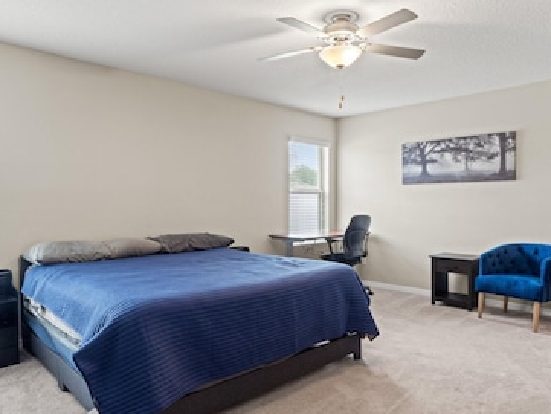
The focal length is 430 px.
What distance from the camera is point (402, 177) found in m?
6.03

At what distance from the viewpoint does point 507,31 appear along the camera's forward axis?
11.1 feet

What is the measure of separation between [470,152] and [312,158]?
7.34ft

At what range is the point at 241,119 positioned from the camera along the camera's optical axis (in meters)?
5.48

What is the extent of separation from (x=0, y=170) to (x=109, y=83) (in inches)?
52.7

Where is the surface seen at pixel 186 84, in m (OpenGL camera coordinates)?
(-1.03, 1.41, -4.87)

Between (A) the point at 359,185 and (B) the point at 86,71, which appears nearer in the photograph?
(B) the point at 86,71

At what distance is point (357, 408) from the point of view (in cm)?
260

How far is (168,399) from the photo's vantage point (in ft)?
6.88

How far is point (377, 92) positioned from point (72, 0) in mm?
3537

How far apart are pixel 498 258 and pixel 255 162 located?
10.2 ft

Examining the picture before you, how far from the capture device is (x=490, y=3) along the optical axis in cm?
291

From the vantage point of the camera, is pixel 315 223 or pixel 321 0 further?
pixel 315 223

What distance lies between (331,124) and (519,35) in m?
3.47

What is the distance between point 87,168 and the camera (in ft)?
13.4

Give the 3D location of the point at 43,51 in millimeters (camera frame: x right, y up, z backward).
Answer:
(-2093, 1403, -3755)

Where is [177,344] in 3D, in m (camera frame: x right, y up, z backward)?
(-0.51, -0.71, -2.22)

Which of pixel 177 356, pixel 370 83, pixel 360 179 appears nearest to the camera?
pixel 177 356

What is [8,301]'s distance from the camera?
3.22 metres

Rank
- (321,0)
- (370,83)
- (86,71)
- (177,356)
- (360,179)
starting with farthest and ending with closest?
(360,179) > (370,83) > (86,71) > (321,0) > (177,356)

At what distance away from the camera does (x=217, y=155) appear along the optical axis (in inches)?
205

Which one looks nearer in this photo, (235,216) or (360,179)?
(235,216)

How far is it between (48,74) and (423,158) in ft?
14.9
